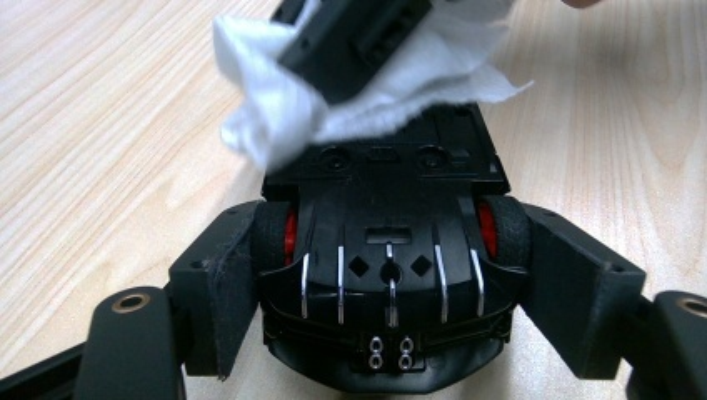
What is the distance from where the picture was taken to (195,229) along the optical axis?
13.8 centimetres

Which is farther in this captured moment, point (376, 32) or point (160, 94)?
point (160, 94)

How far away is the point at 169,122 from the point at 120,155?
0.03 metres

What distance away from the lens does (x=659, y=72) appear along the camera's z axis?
0.16 m

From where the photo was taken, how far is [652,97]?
0.509ft

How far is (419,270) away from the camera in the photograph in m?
0.07

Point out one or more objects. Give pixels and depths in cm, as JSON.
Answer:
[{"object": "wipe", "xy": [275, 107], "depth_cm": 8.8}, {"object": "black toy car", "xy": [387, 250], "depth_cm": 7.4}]

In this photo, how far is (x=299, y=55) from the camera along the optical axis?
0.293 ft

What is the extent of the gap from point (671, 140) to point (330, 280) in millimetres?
153

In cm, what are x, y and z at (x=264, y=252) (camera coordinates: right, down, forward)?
(-2.0, 1.1, 8.0)

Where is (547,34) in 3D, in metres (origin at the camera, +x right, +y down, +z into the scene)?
(0.100, -0.086, 0.185)

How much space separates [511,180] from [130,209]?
15.1 cm

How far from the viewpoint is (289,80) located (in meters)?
0.09

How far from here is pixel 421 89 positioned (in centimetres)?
10.3

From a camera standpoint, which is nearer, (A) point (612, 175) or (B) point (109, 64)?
(A) point (612, 175)

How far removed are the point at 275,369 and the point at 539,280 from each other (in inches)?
3.07

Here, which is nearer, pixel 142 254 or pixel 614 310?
pixel 614 310

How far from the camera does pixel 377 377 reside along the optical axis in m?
0.08
